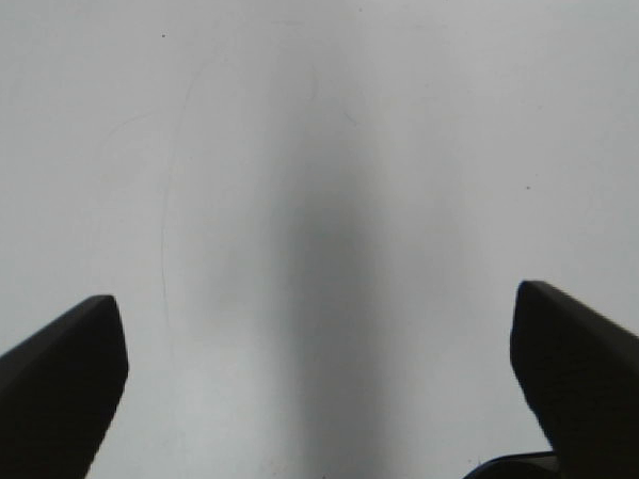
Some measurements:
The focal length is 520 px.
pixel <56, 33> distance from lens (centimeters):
31.2
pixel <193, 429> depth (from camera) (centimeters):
30.7
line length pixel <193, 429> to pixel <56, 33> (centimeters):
24.6
